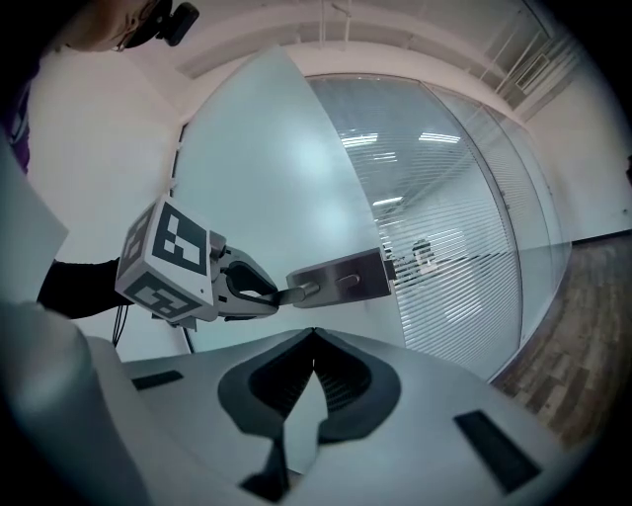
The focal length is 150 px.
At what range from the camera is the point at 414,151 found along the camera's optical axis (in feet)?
1.862

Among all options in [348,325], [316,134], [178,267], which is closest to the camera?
[178,267]

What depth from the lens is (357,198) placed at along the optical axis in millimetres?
547

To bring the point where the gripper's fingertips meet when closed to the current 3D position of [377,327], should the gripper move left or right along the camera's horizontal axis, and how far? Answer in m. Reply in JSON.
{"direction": "right", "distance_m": 0.230}

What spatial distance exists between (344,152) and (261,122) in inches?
19.83

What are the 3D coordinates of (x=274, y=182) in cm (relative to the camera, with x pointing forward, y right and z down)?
(57.7, -17.6, -29.7)

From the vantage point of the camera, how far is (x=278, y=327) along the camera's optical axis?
50.4 cm

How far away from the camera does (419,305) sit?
1.616ft

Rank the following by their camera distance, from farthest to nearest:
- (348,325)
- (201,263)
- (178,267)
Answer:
(348,325) > (201,263) > (178,267)

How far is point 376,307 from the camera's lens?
48.8 cm

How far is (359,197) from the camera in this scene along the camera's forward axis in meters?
0.547

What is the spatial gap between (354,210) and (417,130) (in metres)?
0.657

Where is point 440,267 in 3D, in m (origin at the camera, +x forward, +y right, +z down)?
(0.505, 0.513, 0.058)

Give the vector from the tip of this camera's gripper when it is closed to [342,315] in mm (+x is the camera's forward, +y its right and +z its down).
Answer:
(386, 98, 166)

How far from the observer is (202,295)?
97 mm

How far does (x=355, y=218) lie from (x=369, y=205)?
0.087m

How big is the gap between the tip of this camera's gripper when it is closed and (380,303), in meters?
0.467

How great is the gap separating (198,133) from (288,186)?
2.669ft

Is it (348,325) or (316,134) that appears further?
(316,134)

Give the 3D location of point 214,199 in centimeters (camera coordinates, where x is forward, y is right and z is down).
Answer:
(58.0, -46.1, -24.6)

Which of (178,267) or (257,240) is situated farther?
(257,240)

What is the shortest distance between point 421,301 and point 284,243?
575mm

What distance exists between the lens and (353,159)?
0.571m

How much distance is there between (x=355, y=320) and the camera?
0.491 meters

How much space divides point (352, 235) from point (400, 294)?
0.286 m

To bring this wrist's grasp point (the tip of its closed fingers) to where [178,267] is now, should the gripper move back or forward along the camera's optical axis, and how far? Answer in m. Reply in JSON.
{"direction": "back", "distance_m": 0.020}

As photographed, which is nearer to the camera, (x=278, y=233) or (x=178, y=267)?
(x=178, y=267)
